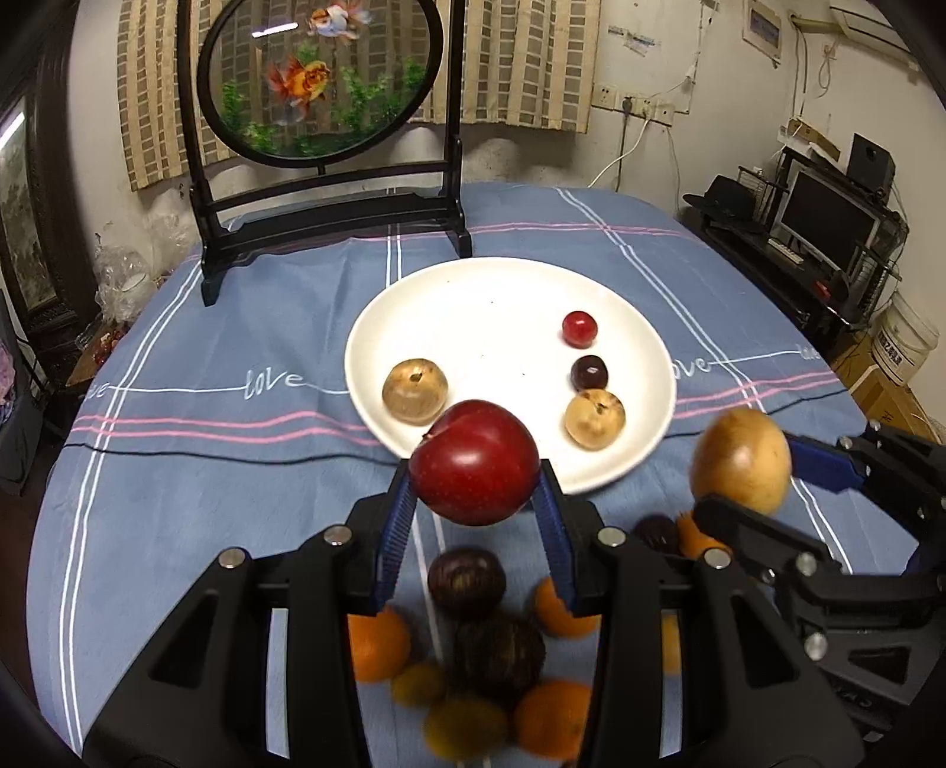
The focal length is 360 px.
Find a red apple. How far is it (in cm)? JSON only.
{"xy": [476, 461], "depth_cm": 9.5}
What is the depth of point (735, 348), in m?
0.320
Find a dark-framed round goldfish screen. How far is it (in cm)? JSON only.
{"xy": [320, 83], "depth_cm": 29.7}
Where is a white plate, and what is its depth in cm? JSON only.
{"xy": [473, 296], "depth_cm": 35.2}
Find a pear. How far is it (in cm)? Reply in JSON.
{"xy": [741, 459], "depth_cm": 9.3}
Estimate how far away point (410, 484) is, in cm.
10.5
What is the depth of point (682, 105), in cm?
87.3
